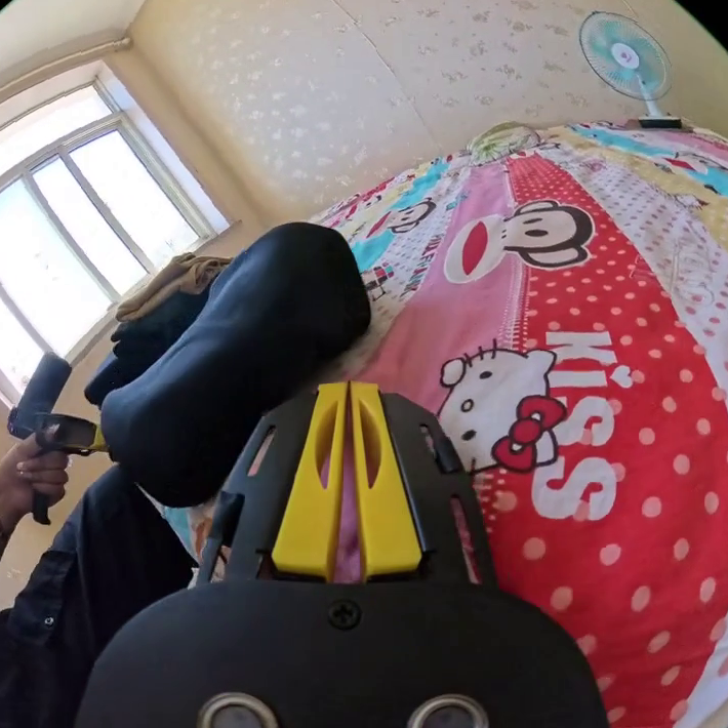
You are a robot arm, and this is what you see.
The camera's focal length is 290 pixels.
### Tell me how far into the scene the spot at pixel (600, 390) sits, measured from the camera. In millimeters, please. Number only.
108

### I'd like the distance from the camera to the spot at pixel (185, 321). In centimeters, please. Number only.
54.4

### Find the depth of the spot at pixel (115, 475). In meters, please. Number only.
0.389

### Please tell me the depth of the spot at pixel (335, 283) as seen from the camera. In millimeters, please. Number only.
220

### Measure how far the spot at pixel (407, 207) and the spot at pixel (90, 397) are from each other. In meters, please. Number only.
0.950

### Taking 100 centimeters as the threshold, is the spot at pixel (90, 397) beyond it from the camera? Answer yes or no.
no

